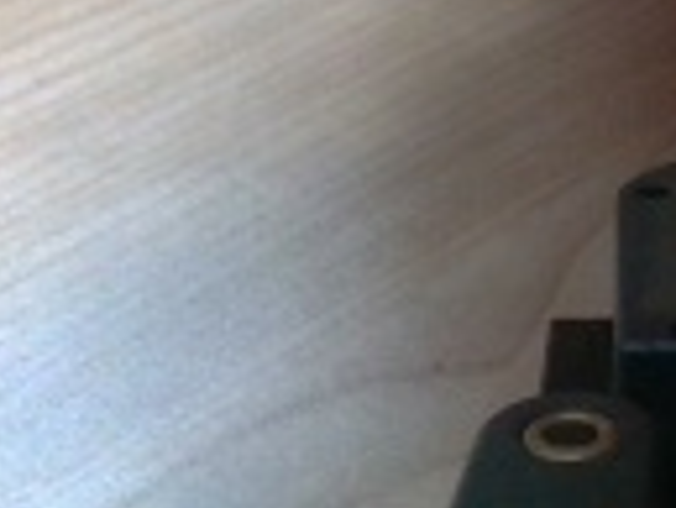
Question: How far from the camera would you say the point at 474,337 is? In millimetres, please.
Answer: About 150 mm.

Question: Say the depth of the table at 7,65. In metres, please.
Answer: About 0.170 m.

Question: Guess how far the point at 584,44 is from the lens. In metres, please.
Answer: About 0.169 m.

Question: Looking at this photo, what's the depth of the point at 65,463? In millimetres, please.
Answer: About 147 mm.

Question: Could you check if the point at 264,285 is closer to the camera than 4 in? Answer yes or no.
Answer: No.

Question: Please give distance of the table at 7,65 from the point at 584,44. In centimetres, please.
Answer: About 8.0 cm.

